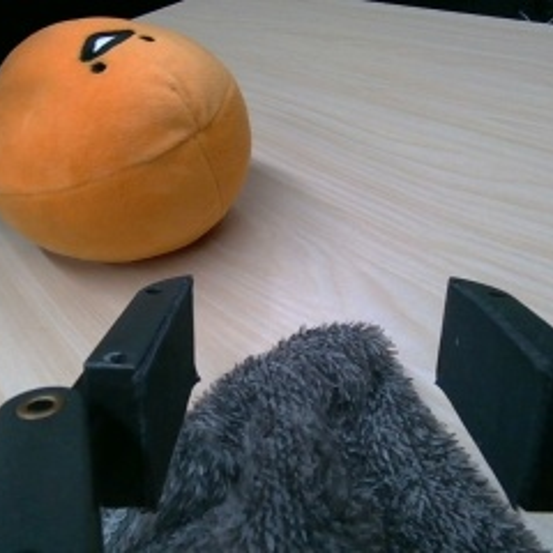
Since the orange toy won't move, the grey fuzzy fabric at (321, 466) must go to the left in the image to meet it.
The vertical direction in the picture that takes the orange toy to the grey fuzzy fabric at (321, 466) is down.
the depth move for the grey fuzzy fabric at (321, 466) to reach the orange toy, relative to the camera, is farther
